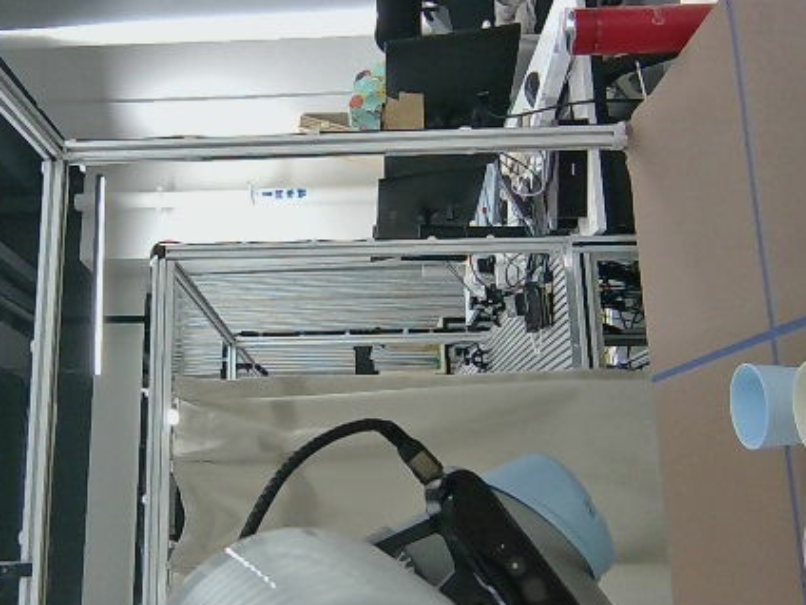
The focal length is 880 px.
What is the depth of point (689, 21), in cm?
120.0
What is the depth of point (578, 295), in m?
1.950
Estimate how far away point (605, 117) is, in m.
2.019
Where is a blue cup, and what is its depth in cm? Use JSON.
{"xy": [759, 392], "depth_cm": 76.2}
